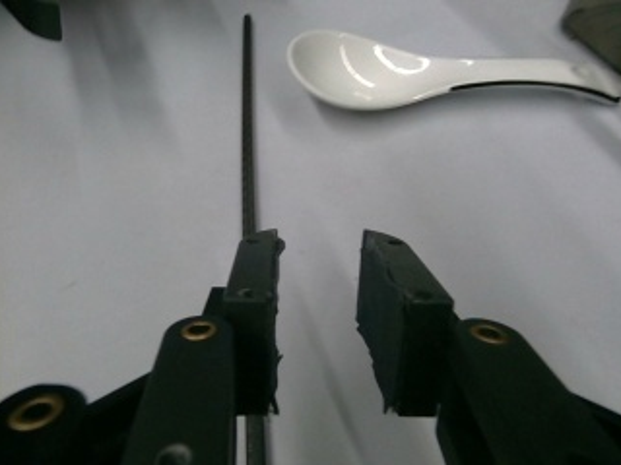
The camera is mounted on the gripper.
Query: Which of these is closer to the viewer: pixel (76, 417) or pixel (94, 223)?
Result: pixel (76, 417)
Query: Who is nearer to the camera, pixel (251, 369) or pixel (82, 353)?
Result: pixel (251, 369)
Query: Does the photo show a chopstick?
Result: yes
